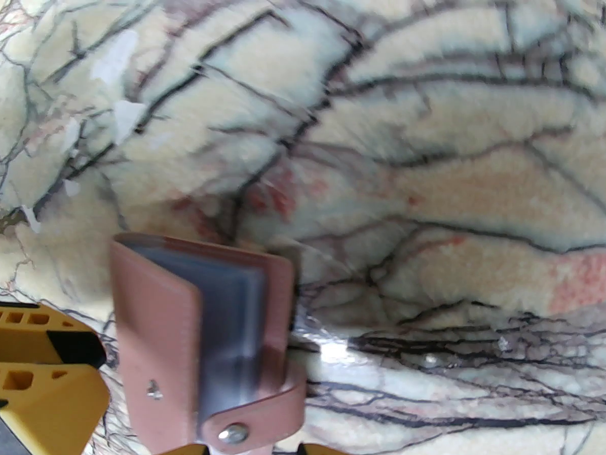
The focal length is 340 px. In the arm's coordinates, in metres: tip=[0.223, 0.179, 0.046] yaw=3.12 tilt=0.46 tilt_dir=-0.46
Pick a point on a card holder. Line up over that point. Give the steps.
Card holder: pixel (230, 366)
Going straight down, the gripper lands at: (300, 371)
Error right in the picture: about -0.021 m
Error up in the picture: about 0.007 m
Picture right, in the arm's axes = (cos(yaw), sin(yaw)) = (cos(3.12), sin(3.12)) = (-1.000, 0.022)
Picture up, in the arm's axes = (-sin(yaw), cos(yaw)) = (-0.022, -1.000)
Move = error right * picture right + error up * picture up = -0.021 * (-1.000, 0.022) + 0.007 * (-0.022, -1.000) = (0.021, -0.007) m
Target = tip + move = (0.223, 0.179) + (0.021, -0.007) = (0.244, 0.172) m
Length of the move = sqrt(0.021^2 + (-0.007)^2) = 0.022 m
Lined up before the move (within 0.02 m)? 0.022 >= 0.02, so no
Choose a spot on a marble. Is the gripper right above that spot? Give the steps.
Marble: pixel (422, 152)
Going straight down, the gripper lands at: (300, 371)
Error right in the picture: about 0.035 m
Error up in the picture: about 0.079 m
Picture right, in the arm's axes = (cos(yaw), sin(yaw)) = (cos(3.12), sin(3.12)) = (-1.000, 0.022)
Picture up, in the arm's axes = (-sin(yaw), cos(yaw)) = (-0.022, -1.000)
Move = error right * picture right + error up * picture up = 0.035 * (-1.000, 0.022) + 0.079 * (-0.022, -1.000) = (-0.037, -0.078) m
Target = tip + move = (0.223, 0.179) + (-0.037, -0.078) = (0.186, 0.101) m
Length of the move = sqrt((-0.037)^2 + (-0.078)^2) = 0.086 m
Lined up (within 0.02 m)? 0.086 >= 0.02, so no
